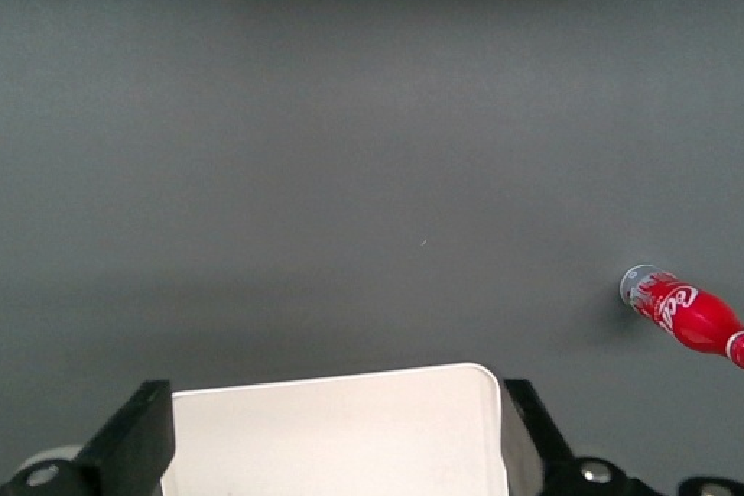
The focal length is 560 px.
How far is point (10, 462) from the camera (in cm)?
60.9
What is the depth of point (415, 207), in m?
0.580
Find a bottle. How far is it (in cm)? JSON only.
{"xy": [701, 321], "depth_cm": 46.4}
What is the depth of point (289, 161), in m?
0.573
